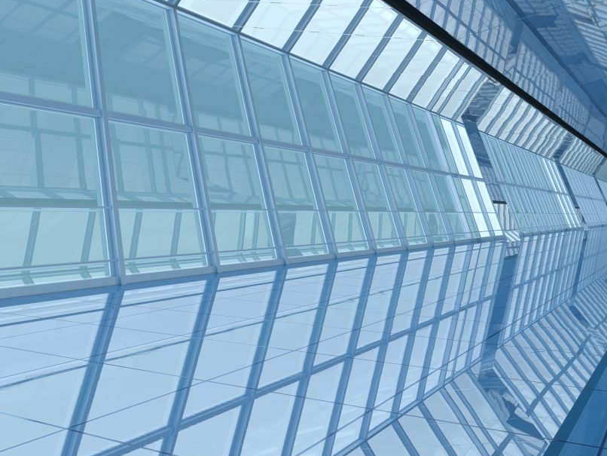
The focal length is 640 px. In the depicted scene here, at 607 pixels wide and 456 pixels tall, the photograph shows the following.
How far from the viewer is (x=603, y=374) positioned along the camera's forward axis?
425cm

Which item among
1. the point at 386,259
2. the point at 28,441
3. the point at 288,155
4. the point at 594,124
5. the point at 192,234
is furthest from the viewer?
the point at 192,234

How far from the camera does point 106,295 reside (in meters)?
7.71

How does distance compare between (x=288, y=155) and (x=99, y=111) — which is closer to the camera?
(x=99, y=111)

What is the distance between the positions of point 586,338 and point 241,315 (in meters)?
2.89

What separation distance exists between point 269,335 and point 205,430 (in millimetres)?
2214

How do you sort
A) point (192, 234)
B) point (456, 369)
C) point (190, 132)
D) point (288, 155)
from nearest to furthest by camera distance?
point (456, 369)
point (190, 132)
point (288, 155)
point (192, 234)

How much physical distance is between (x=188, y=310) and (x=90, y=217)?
4721cm

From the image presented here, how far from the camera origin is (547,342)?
17.1ft

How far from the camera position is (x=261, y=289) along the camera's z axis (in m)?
8.35

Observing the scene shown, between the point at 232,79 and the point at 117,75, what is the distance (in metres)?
11.7

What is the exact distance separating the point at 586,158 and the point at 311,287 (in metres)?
31.4

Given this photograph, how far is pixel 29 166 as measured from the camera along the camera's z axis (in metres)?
53.7

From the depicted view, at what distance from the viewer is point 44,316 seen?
6210 millimetres

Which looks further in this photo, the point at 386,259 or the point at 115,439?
the point at 386,259

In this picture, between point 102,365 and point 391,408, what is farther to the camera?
point 102,365

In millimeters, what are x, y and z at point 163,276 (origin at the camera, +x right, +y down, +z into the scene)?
(-1940, 611, 9512)

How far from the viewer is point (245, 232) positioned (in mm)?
42372

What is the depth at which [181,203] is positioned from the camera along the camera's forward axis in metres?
46.5

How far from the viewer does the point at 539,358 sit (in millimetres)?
4666

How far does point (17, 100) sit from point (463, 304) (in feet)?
18.8

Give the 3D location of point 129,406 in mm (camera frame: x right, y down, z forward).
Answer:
(-834, 806, 3512)

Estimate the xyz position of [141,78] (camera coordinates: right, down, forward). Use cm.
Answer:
(-1295, -1144, 4984)
